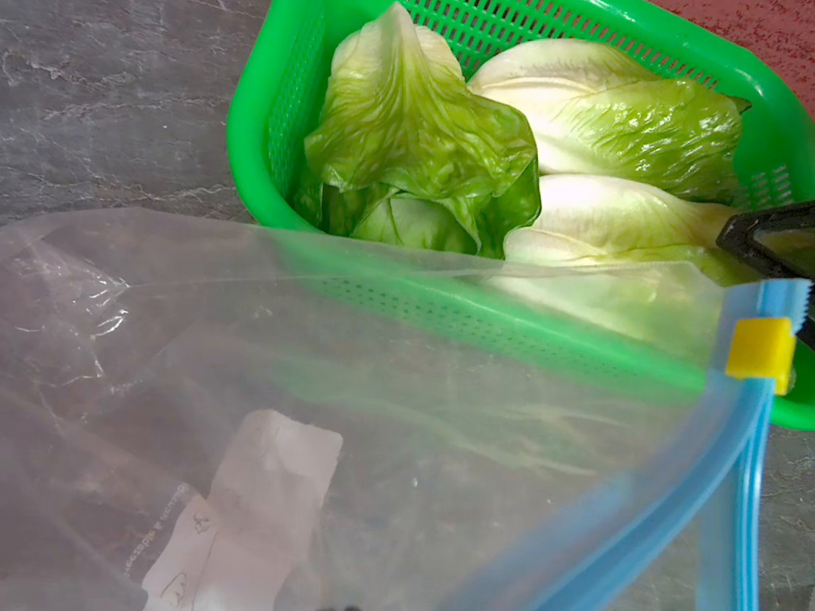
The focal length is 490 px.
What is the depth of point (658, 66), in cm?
35.6
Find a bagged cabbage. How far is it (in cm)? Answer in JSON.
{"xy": [421, 168], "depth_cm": 23.0}
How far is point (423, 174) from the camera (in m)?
0.230
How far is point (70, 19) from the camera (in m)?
0.340
